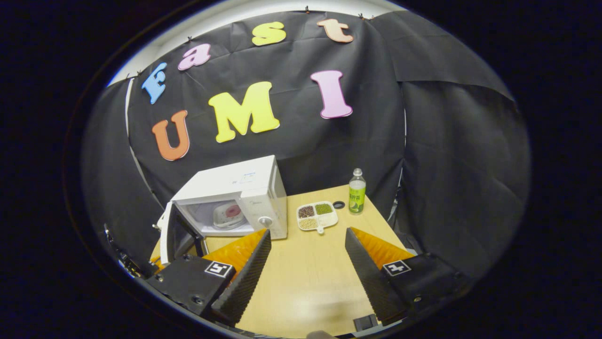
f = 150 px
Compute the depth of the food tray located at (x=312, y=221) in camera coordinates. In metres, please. roughly 0.557 metres
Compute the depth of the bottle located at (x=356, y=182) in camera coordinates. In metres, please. roughly 0.501 metres
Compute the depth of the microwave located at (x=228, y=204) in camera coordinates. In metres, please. roughly 0.659 metres
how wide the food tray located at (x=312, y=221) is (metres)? roughly 0.162 metres
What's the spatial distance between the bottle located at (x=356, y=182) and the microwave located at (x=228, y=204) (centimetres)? roughly 58.8 centimetres
